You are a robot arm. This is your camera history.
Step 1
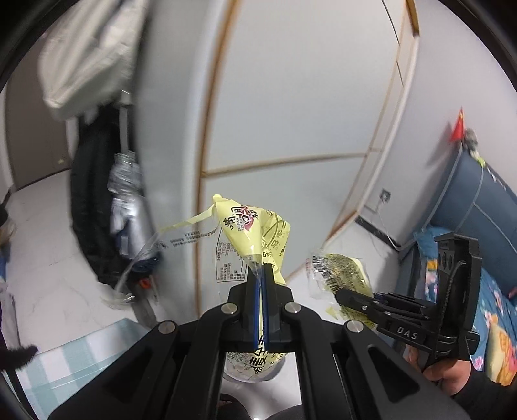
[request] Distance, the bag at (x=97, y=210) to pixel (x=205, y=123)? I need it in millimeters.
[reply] 297
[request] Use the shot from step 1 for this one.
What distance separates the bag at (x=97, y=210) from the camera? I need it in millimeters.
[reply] 303
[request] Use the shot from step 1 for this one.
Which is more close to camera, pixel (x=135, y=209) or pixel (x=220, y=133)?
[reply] pixel (x=220, y=133)
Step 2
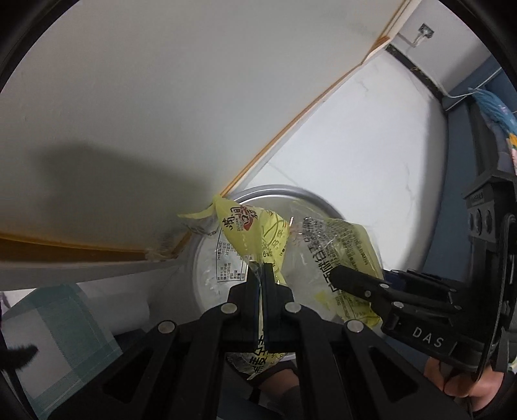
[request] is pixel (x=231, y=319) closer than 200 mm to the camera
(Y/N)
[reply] Y
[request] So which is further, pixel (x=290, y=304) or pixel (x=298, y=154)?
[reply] pixel (x=298, y=154)
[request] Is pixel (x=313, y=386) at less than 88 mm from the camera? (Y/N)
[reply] Y
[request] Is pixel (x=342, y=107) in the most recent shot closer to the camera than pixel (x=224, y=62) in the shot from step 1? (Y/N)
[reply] N
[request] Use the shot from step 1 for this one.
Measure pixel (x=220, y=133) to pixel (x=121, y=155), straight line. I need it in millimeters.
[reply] 222
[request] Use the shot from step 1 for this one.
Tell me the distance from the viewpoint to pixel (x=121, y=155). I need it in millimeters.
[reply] 292
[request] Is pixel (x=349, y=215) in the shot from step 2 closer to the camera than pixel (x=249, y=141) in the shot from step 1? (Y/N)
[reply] N
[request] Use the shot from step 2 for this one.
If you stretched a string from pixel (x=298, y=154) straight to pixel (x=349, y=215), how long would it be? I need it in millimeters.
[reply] 164
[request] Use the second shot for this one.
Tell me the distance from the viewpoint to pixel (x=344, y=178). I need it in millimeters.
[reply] 390
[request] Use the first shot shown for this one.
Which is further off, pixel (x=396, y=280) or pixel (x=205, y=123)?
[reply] pixel (x=396, y=280)
